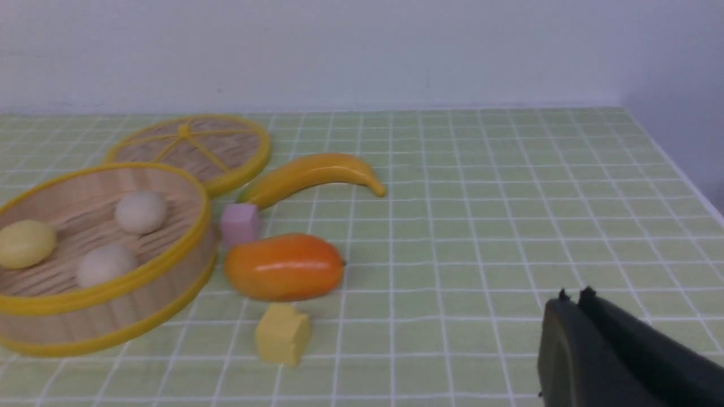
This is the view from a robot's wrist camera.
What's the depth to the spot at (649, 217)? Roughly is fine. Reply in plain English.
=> Roughly 24 in from the viewpoint.
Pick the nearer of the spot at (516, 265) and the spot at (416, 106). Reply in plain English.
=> The spot at (516, 265) is nearer the lens.
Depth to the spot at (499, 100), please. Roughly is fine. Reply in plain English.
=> That's 32 in.
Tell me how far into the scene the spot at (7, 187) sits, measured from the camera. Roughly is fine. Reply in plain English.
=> About 27 in from the camera.
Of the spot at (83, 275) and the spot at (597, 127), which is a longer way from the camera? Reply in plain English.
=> The spot at (597, 127) is the farther one.
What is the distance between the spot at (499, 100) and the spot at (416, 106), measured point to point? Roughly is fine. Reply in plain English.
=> Looks like 5 in.
